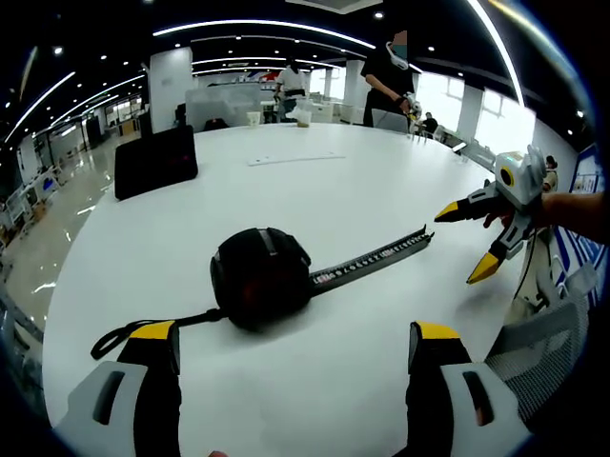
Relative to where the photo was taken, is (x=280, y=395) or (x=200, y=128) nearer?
(x=280, y=395)

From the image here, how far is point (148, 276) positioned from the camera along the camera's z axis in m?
0.207

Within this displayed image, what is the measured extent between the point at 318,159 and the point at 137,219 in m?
0.482

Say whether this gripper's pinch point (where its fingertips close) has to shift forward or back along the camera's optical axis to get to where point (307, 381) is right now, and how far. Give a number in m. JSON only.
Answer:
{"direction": "forward", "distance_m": 0.025}

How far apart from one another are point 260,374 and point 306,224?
0.221 metres

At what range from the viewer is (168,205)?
33.5cm

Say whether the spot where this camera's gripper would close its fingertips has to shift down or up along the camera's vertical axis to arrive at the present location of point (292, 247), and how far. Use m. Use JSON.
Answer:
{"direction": "up", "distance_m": 0.047}

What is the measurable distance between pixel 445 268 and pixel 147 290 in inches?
16.52

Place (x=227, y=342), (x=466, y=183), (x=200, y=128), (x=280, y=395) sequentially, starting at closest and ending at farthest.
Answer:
(x=280, y=395) < (x=227, y=342) < (x=466, y=183) < (x=200, y=128)

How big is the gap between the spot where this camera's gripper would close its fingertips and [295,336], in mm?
73

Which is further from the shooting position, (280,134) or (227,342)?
(280,134)

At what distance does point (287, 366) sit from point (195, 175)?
448 millimetres

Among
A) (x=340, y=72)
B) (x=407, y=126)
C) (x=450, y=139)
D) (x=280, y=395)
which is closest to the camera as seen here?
(x=280, y=395)

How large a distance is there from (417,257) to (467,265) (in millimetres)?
112

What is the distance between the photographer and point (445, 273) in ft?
0.790

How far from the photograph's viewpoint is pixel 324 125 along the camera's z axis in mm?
1045

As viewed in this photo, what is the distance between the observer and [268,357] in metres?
0.156

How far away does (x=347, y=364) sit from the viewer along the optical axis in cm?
15.4

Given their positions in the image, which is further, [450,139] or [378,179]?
[450,139]

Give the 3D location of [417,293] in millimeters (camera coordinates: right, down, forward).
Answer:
(149, 78, 216)

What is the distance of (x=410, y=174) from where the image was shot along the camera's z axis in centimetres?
54.6

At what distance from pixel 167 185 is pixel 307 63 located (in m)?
7.378

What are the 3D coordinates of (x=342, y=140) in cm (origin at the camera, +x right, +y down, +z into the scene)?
(17.8, -38.7, 77.0)

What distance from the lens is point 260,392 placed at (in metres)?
0.129

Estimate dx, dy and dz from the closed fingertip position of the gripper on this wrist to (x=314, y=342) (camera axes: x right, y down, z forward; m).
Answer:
(0.010, 0.046, 0.056)

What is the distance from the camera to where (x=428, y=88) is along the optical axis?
12.126ft

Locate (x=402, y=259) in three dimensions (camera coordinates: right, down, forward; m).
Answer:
(0.147, 0.039, 0.260)
